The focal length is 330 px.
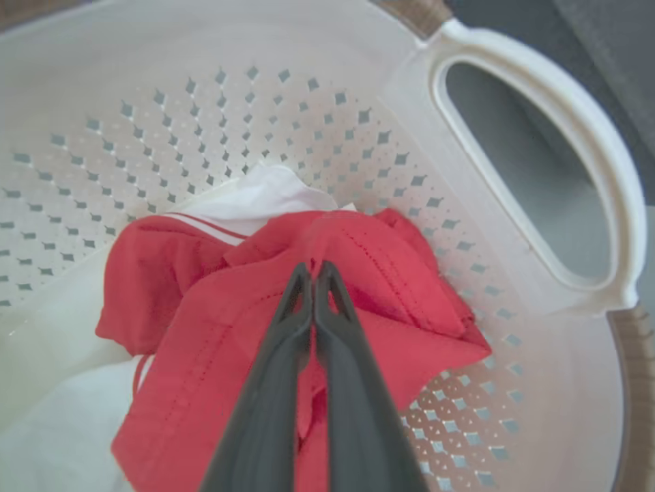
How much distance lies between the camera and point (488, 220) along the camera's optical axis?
13.3cm

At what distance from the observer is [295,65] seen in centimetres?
13.8

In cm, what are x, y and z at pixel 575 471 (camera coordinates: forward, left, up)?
(11.6, -9.2, -8.3)

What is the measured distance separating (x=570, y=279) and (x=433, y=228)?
0.056 meters

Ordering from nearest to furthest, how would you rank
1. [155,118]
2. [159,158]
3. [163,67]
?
[163,67], [155,118], [159,158]

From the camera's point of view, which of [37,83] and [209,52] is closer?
[37,83]

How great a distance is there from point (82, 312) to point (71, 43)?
0.528ft

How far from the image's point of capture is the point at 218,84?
0.465 ft

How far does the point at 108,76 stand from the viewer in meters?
0.109

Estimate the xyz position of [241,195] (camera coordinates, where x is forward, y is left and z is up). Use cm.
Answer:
(21.6, 5.6, 3.3)

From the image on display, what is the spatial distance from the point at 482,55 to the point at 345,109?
6.1 centimetres

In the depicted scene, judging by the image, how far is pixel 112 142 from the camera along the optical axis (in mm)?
136

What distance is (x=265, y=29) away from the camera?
0.402 feet

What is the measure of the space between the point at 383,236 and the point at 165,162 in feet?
0.396

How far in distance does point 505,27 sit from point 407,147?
0.153 m

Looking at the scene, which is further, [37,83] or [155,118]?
[155,118]

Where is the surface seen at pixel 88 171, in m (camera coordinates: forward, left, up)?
(0.141, 0.106, 0.034)

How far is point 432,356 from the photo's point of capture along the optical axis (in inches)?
5.06

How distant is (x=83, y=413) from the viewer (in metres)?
0.170

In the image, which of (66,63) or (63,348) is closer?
(66,63)

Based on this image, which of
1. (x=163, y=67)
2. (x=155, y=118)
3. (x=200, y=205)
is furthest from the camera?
(x=200, y=205)

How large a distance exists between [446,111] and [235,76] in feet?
0.288

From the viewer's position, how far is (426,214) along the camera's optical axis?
0.154 meters
